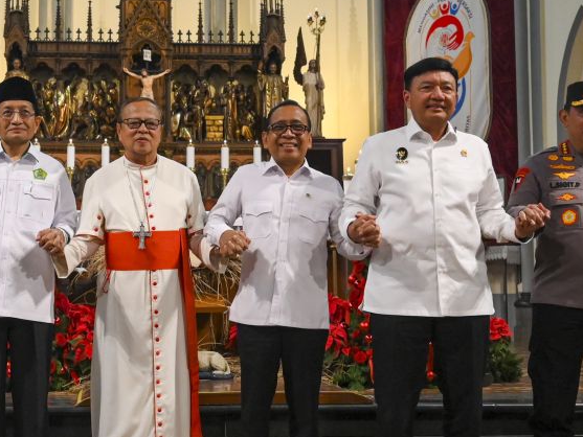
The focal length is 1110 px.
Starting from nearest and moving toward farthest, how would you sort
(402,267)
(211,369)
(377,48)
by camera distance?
1. (402,267)
2. (211,369)
3. (377,48)

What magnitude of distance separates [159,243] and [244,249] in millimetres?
443

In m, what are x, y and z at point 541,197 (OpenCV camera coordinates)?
(0.98, -0.09, 4.53)

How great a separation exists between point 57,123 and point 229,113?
75.5 inches

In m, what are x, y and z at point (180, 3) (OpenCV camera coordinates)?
(-1.48, -2.88, 14.65)

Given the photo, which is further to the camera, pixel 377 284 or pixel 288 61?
pixel 288 61

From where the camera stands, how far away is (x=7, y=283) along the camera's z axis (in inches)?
169

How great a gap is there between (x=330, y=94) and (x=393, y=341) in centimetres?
1027

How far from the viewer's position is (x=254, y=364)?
4448 mm

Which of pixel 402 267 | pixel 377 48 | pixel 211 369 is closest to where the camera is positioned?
pixel 402 267

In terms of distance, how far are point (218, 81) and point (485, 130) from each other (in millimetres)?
3048

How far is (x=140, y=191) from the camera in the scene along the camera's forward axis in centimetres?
458

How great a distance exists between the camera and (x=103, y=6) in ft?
47.7

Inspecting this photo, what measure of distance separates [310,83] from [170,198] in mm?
7973

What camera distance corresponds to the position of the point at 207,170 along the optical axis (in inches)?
468

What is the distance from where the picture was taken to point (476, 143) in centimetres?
450

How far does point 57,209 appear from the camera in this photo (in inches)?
179

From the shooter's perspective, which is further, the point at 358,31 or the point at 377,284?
the point at 358,31

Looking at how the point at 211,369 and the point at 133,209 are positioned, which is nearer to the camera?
the point at 133,209

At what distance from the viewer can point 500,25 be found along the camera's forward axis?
12603 mm

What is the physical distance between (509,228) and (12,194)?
6.42 ft

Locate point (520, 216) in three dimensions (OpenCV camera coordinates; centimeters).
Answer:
(83, -1, 415)

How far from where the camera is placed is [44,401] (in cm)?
434
